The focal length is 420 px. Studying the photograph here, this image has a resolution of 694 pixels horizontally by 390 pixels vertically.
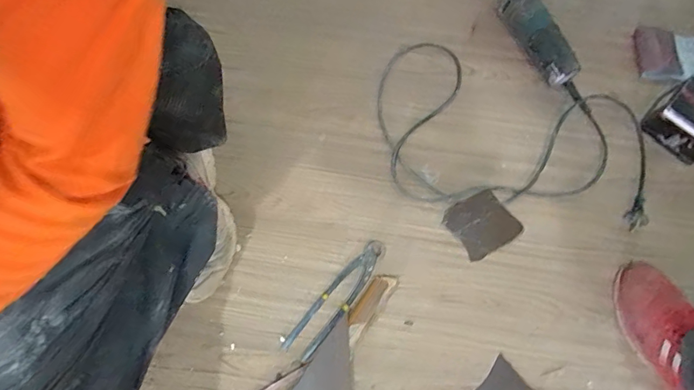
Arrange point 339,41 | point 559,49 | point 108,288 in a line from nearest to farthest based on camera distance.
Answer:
point 108,288
point 559,49
point 339,41

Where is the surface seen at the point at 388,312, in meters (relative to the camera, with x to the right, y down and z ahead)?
(0.068, 0.192, 0.684)

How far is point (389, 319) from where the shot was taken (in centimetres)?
68.1

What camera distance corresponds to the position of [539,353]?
68.2 centimetres

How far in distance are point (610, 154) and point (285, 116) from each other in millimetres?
595

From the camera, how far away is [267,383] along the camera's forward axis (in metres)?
0.65

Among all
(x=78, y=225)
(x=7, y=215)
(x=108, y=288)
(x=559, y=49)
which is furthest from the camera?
(x=559, y=49)

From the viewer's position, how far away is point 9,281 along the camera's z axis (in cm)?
31.1

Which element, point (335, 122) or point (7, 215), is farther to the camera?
point (335, 122)

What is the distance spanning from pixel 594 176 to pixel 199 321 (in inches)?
28.75

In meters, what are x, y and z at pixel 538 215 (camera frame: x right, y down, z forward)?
(0.338, 0.037, 0.737)

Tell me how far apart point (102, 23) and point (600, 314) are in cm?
78.9

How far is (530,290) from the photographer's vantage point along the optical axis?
27.90 inches

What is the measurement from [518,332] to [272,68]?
0.65m

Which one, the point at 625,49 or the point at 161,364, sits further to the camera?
the point at 625,49

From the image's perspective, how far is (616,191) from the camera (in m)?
0.76

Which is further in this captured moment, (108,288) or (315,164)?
(315,164)

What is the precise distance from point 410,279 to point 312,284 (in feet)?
0.54

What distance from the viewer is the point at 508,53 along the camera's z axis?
2.693ft

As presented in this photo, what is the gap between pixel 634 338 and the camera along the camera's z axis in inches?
26.63

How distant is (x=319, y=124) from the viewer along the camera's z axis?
768mm

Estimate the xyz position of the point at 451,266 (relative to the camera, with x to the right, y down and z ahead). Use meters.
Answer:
(0.179, 0.122, 0.715)

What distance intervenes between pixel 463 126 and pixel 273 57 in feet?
1.28
